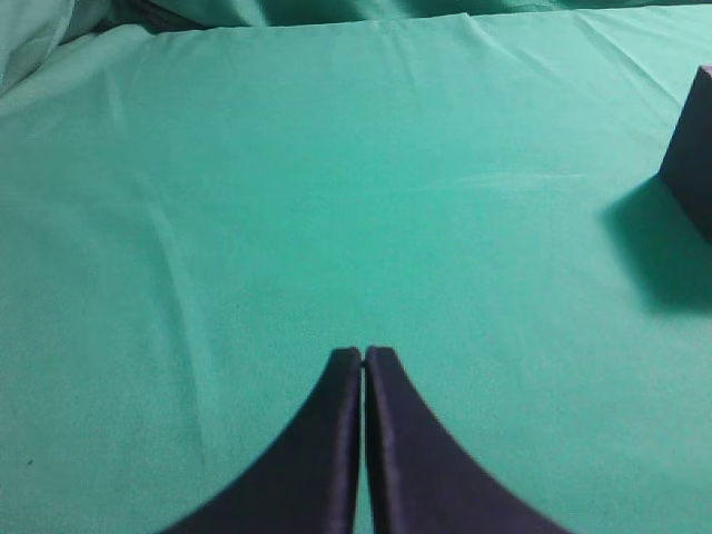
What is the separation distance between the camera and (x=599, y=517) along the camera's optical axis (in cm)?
22.0

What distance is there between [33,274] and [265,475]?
0.331 m

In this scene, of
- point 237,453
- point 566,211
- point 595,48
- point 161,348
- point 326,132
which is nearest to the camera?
point 237,453

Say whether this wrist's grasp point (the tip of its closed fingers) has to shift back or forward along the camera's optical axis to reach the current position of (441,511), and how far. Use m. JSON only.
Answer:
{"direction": "back", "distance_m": 0.058}

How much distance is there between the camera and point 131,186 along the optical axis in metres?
0.406

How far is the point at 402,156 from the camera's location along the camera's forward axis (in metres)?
0.420

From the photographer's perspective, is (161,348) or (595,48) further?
(595,48)

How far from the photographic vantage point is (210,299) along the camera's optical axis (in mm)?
323

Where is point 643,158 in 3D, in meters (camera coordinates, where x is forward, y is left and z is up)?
(0.406, -0.211, 0.066)

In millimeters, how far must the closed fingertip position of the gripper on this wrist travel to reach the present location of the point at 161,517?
162

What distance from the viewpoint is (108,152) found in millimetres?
438

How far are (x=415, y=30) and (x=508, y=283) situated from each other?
0.365m

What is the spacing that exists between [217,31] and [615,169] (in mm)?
437

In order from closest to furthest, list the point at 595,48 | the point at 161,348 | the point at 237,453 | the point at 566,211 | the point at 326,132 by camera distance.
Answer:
the point at 237,453 → the point at 161,348 → the point at 566,211 → the point at 326,132 → the point at 595,48

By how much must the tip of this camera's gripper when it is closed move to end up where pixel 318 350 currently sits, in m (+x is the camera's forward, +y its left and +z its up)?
(0.169, 0.022, -0.022)

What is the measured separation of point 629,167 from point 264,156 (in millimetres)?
271

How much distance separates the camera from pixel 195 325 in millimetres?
309

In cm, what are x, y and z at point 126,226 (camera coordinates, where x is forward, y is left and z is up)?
(37.4, 15.6, 1.5)

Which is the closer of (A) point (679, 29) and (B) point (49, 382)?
(B) point (49, 382)

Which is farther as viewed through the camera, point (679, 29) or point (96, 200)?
point (679, 29)

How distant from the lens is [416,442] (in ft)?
0.261

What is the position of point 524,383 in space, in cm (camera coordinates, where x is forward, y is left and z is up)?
(26.8, -8.2, -6.6)

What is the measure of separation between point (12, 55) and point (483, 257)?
17.93 inches

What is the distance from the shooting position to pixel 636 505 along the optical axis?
0.729 feet

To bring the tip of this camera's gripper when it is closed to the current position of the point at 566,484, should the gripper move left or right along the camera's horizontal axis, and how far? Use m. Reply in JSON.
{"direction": "right", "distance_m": 0.086}

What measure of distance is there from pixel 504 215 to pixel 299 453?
31.0cm

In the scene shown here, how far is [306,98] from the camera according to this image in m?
0.492
